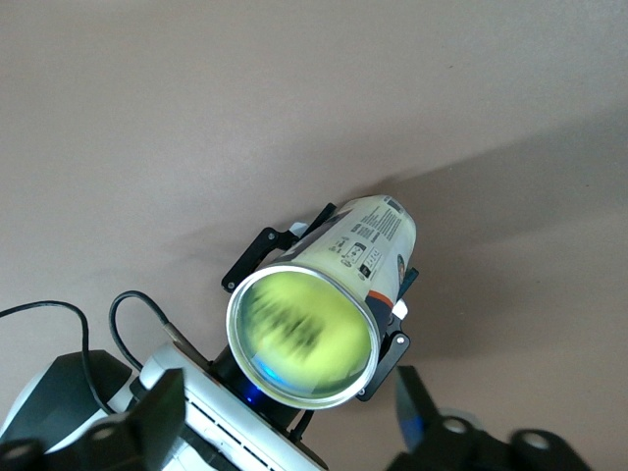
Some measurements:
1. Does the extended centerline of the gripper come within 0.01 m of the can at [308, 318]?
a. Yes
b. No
b
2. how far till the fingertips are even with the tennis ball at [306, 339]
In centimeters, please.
1.8 cm.
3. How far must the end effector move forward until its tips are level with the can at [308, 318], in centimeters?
1.8 cm.
